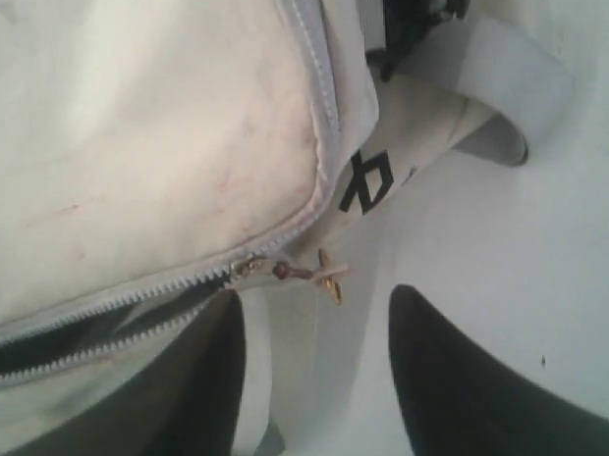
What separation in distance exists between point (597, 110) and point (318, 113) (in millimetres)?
151

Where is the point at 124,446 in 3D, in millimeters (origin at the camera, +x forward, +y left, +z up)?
(62, 22, -27)

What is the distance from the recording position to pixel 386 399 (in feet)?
0.841

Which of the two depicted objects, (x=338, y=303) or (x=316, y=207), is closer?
(x=316, y=207)

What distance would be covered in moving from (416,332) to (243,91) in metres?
0.133

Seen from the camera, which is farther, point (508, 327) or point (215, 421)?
point (508, 327)

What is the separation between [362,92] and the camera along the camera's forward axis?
0.178m

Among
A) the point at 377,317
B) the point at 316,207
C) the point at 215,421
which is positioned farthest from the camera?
the point at 377,317

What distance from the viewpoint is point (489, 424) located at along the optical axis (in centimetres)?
6.4

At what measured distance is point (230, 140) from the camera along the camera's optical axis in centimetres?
19.6

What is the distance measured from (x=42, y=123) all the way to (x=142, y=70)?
6.3 centimetres

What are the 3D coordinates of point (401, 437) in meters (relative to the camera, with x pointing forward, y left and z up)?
(0.252, -0.049, -0.106)

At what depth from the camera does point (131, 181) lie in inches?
8.31

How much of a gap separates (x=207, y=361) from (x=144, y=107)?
0.512 feet

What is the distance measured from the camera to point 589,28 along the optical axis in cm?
24.4

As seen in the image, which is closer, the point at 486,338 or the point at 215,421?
the point at 215,421

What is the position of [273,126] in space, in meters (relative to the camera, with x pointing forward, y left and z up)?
(0.189, 0.012, 0.040)

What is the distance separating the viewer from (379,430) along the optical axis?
0.839 ft

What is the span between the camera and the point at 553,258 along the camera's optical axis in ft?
0.782

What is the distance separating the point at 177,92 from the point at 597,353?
0.224 metres

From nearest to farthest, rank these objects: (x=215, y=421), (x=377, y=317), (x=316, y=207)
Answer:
(x=215, y=421) → (x=316, y=207) → (x=377, y=317)

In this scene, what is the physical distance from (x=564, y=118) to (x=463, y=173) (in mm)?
55

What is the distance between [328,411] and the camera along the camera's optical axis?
0.870 ft
